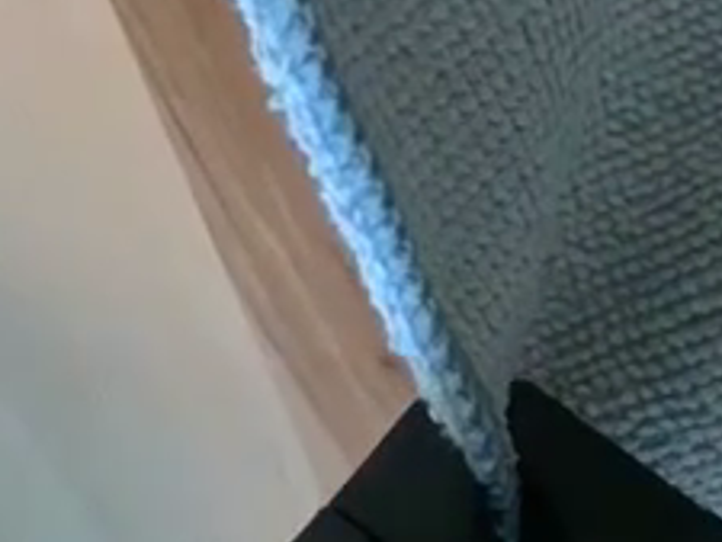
1. For this image, is the point at <72, 213> less than 180 millimeters away from the camera?
Yes
2. From this vantage point, how far off is the point at <332, 364>? [millimeters]
150 millimeters
3. What distance separates the point at <75, 457> from the camera? [millimeters]
166 millimeters
4. What is the true 3D distance from the point at <75, 457> to the point at <332, 364>? [millimeters]
47 millimeters
5. What distance is the point at <300, 303> from the camera at? [millimeters]
145 millimeters
6. How much distance separates the camera from the point at <85, 136>? [millimeters]
135 millimeters
7. Work out how far the point at <328, 264> is from the camera's viewpoint. [millimeters]
141 millimeters
8. how far away is the point at <46, 161> from the camera in this shot
[millimeters]
138 millimeters
